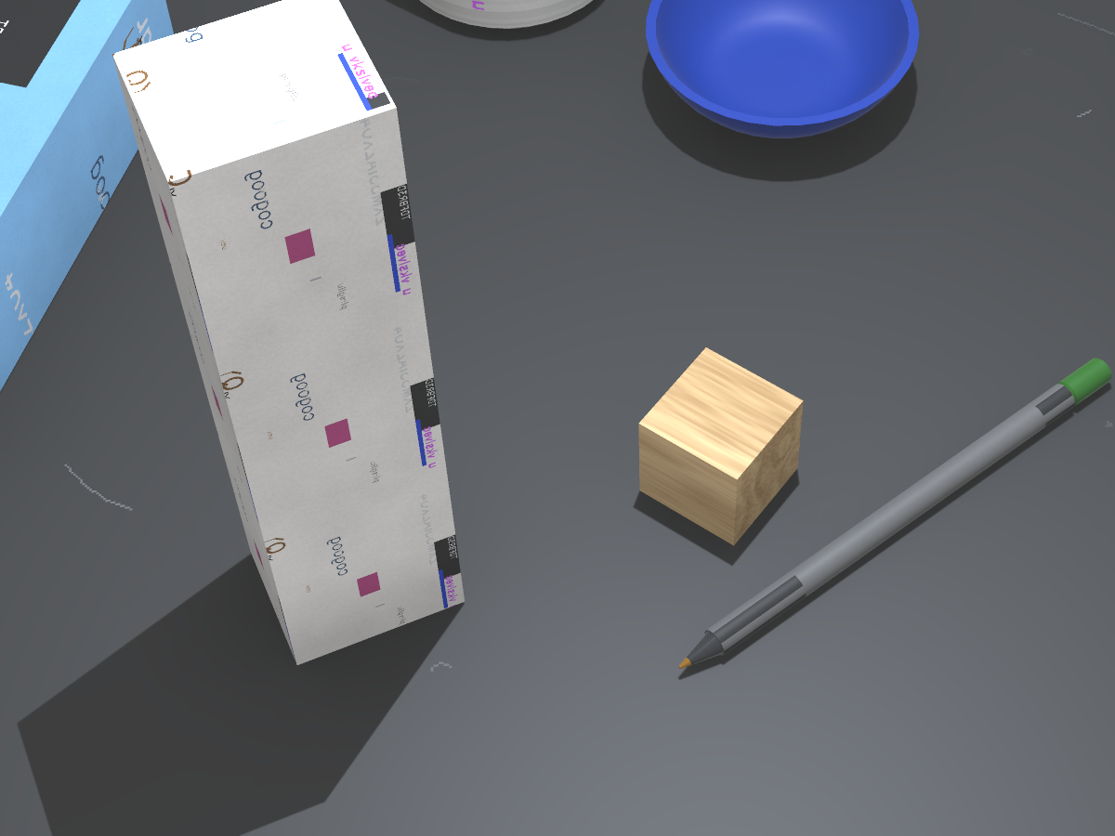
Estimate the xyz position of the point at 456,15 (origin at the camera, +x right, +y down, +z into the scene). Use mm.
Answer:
(-32, -126, 685)

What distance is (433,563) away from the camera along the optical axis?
1.793 ft

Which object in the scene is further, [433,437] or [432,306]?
[432,306]

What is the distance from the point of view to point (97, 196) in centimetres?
64.6

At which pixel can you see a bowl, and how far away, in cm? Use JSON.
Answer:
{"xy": [782, 59], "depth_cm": 67.4}

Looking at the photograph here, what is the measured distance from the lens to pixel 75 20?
0.633 m

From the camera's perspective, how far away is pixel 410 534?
53.3cm

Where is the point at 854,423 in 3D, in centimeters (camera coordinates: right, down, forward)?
(8.1, 0.1, 59.6)

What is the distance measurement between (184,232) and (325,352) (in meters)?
0.054

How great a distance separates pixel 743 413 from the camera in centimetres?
56.2

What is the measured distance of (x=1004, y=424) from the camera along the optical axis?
1.918 feet

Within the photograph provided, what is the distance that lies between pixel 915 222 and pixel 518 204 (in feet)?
0.383

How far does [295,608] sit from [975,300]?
0.216 meters

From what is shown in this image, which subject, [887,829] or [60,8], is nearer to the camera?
[887,829]

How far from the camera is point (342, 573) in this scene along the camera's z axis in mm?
534

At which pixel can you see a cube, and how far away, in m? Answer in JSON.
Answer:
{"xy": [719, 445], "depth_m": 0.556}

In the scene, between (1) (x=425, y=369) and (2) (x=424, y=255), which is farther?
(2) (x=424, y=255)

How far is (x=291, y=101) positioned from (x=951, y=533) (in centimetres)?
23.5

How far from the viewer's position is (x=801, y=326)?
2.023 feet
